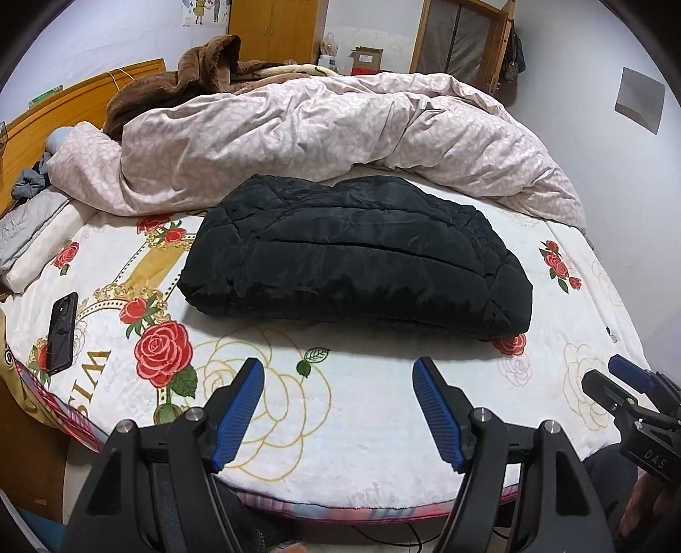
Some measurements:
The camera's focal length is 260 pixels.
Prompt: Depth check: which is nearer the camera, the surface at column 389, row 504 or the surface at column 494, row 483? Reply in plain English.
Response: the surface at column 494, row 483

Prompt: From the camera's point of view, is the surface at column 217, row 328 or the surface at column 420, row 373 farther away? Reply in plain English.
Response: The surface at column 217, row 328 is the more distant one.

Prompt: Find the real distance, not the image one, between the surface at column 415, row 432 and the surface at column 385, row 323. Answer in metres. Round it. Reply in plain English.
Response: Estimated: 0.14 m.

Prompt: What's the camera's distance to the surface at column 415, row 432? Answer in metres. Round it. Reply in plain English.
Response: About 0.27 m.

Prompt: Tell me how far it is between the surface at column 420, row 373 and the surface at column 494, row 483. Answer in metres. Round it. Reply in plain English.
Response: Roughly 0.07 m in a straight line.

Prompt: Is the surface at column 385, row 323 nearer the camera than the surface at column 367, row 451 is? (Y/N)
Response: N.

Prompt: From the surface at column 367, row 451, how far is the surface at column 389, row 504? Answer in metres. Round it. Reply in plain English.
Response: The distance is about 0.07 m.

